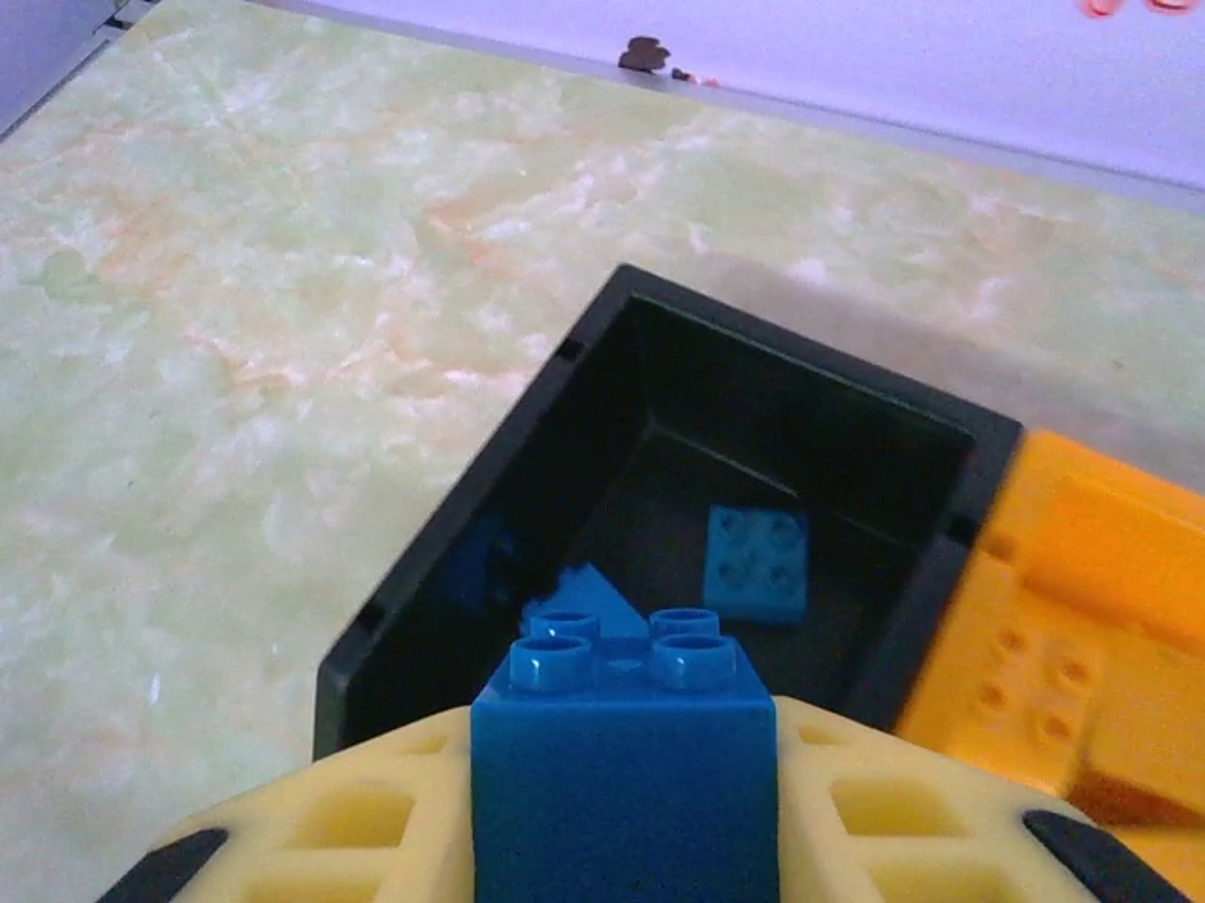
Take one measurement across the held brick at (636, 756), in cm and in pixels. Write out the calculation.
True size ≈ 2.8 cm
Edges: (471, 756), (774, 756)
Size in the image = 774 − 471 = 303 px
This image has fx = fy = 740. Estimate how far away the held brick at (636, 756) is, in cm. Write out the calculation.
Distance from the camera = focal length × true size / size in the image = 740 × 2.8 / 303 = 6.8 cm
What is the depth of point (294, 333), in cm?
32.8
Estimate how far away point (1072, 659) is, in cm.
19.0
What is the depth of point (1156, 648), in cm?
19.5
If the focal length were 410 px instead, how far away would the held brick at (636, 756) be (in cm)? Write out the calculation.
Distance from the camera = focal length × true size / size in the image = 410 × 2.8 / 303 = 3.8 cm
